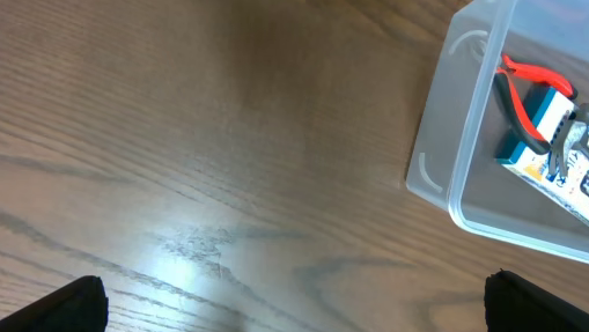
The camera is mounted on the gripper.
pixel [95, 331] depth from viewpoint (m):
0.09
pixel [66, 231] depth from viewpoint (m):
0.29
pixel [400, 110] depth from viewpoint (m):
0.32
pixel [4, 88] depth from viewpoint (m):
0.27
pixel [34, 316] depth from viewpoint (m):
0.07
